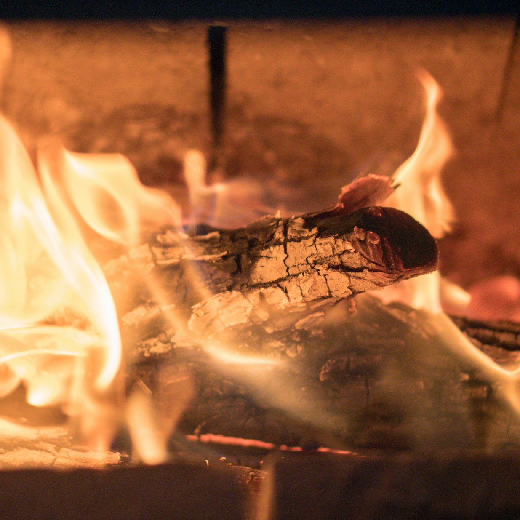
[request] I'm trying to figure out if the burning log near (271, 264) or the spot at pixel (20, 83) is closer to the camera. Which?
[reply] Should be the burning log near (271, 264).
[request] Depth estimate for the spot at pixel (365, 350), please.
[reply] The depth is 39.0 centimeters.
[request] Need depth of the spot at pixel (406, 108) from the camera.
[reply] Around 50.7 centimeters.
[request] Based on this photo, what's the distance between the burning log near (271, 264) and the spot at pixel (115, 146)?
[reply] Close to 24.6 centimeters.
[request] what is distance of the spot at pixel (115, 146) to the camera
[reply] About 51.6 centimeters from the camera.
